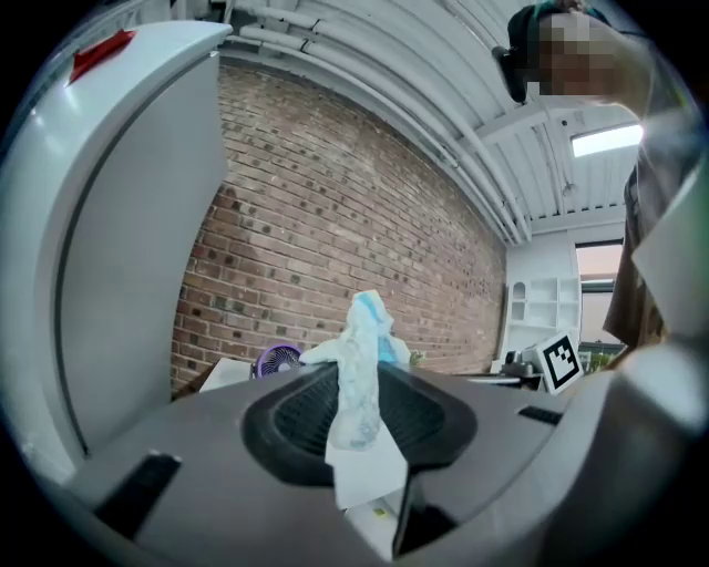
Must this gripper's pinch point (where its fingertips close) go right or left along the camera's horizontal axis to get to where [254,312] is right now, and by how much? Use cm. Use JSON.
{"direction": "left", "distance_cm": 42.9}

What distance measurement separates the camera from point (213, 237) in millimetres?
548

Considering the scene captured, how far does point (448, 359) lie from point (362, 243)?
122.9 centimetres

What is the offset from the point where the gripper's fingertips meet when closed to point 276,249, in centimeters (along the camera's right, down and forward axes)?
(-35.0, -19.5, 56.5)

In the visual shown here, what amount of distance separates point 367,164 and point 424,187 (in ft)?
1.78

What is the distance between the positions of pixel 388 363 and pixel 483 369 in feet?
8.35

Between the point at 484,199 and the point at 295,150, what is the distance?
1.93 m

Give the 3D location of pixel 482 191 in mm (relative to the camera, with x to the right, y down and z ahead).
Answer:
(1390, -1009, 1447)

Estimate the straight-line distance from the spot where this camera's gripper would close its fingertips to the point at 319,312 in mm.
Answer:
681

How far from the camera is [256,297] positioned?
0.63 meters

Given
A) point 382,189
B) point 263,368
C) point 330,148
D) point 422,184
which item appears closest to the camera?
point 263,368

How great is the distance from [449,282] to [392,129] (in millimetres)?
1347

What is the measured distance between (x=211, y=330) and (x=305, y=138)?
3.423 ft

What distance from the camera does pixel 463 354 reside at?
1.41 m

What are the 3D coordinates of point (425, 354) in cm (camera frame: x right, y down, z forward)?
(51.4, 53.3, 112.2)

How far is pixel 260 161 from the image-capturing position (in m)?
0.63

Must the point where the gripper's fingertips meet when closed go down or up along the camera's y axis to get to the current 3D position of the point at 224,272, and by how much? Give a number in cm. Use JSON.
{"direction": "up", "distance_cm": 9.2}

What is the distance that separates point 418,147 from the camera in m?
1.19

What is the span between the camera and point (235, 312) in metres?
0.59

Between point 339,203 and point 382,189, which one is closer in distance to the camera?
point 339,203

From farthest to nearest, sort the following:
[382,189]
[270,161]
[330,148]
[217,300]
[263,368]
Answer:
1. [382,189]
2. [330,148]
3. [270,161]
4. [217,300]
5. [263,368]

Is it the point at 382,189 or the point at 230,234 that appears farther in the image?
the point at 382,189

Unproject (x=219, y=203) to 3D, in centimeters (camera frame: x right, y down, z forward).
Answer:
(-57.6, -33.7, 55.5)

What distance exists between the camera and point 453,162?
1.19 metres

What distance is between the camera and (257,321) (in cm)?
63.1

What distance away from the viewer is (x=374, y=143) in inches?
37.54
